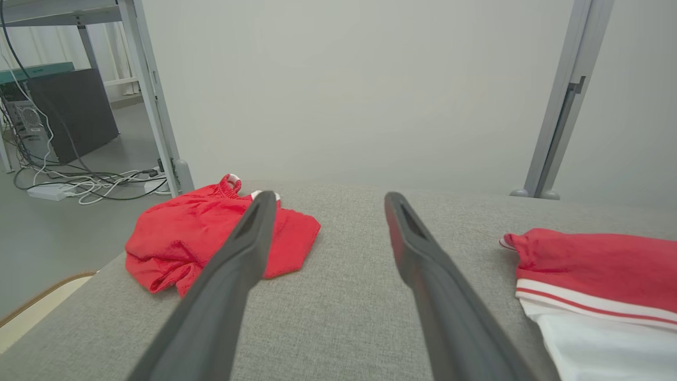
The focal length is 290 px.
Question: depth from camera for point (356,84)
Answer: The depth is 657 mm.

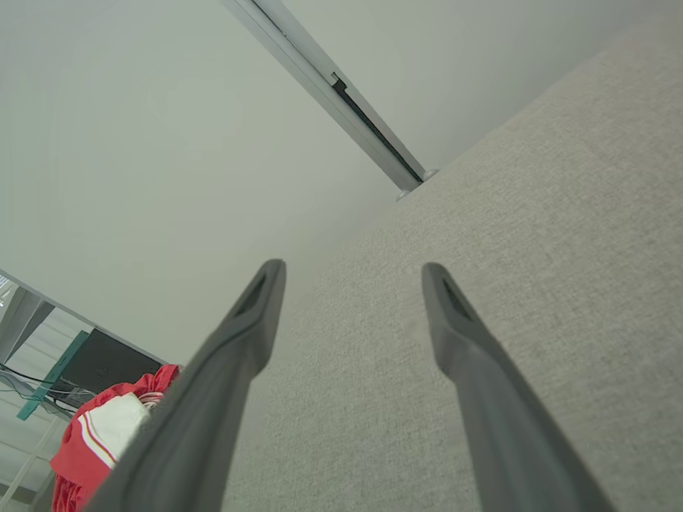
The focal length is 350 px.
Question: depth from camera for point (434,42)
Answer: The depth is 555 mm.

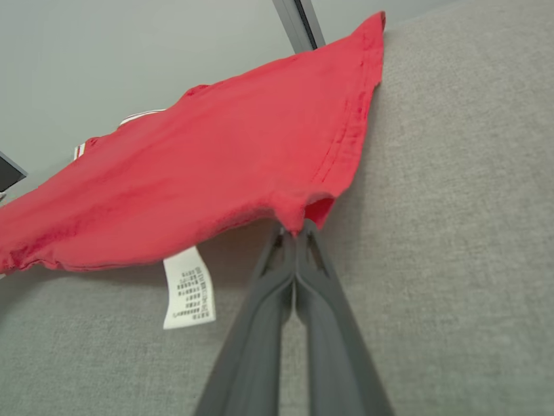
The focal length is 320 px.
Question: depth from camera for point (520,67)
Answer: The depth is 183 mm.

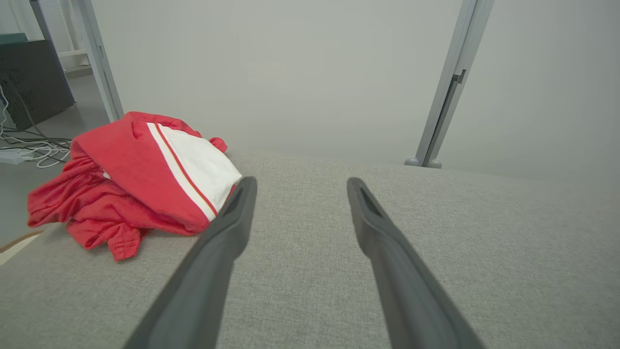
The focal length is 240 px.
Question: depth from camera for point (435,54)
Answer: The depth is 578 mm.

